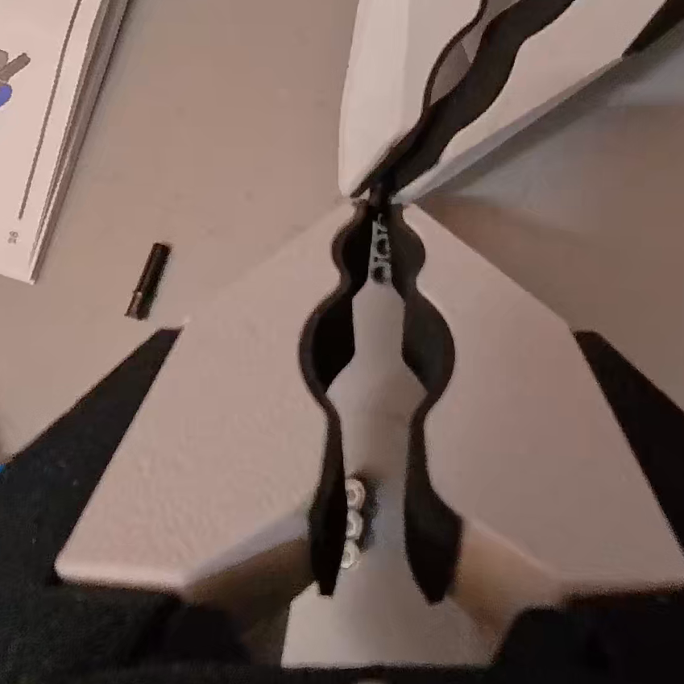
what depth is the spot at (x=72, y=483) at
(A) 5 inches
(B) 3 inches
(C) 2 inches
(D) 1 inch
(B)
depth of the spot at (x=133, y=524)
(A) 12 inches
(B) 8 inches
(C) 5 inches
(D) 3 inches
(D)
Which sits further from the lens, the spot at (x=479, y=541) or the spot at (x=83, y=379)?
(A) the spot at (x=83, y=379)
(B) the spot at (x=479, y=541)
(A)
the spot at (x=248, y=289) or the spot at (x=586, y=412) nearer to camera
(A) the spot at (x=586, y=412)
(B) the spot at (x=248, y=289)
(A)
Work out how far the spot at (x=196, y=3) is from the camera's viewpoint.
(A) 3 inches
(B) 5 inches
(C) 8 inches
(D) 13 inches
(C)
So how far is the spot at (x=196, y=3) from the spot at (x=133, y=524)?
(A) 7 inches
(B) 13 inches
(A)
